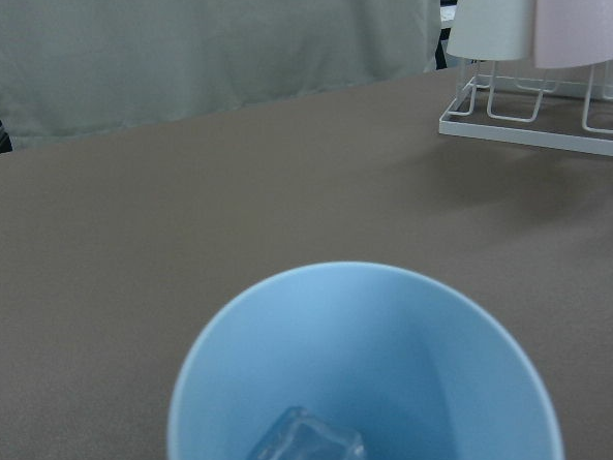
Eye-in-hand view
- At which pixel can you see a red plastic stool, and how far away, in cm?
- Red plastic stool not visible
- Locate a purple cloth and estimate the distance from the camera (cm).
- Not in view
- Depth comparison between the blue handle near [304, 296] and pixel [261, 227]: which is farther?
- No blue handle in view
